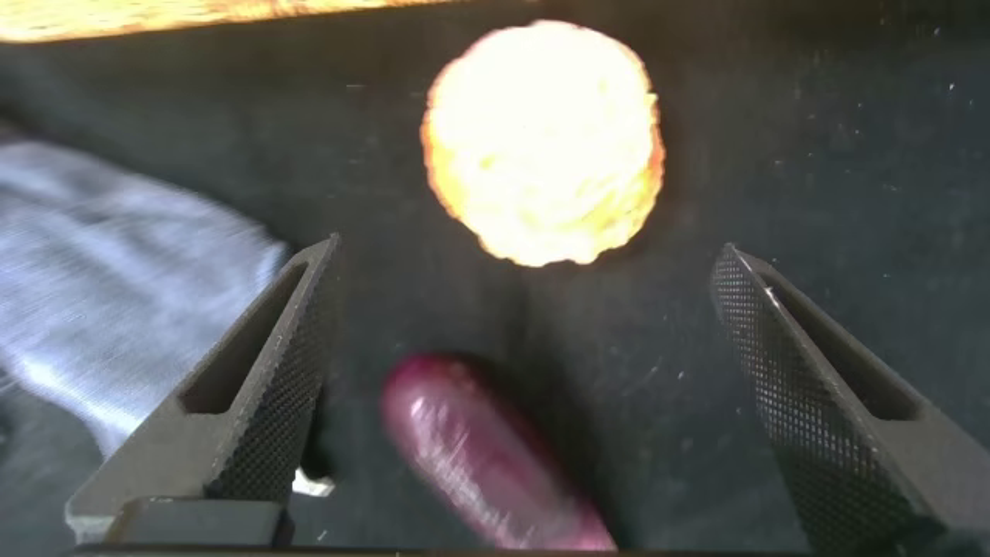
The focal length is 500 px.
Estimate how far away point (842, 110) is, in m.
0.18
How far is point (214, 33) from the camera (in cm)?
18.4
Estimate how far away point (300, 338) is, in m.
0.10
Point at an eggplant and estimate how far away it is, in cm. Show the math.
Position in the image: (475, 454)
Opposite edges: (452, 505), (531, 433)
Size in pixels = √((531 - 452)² + (505 - 433)²) = 107 px
Real size ≈ 4.0 cm
Distance from the camera = focal length · real size / size in pixels = 500 · 4.0 / 107 = 18.7 cm
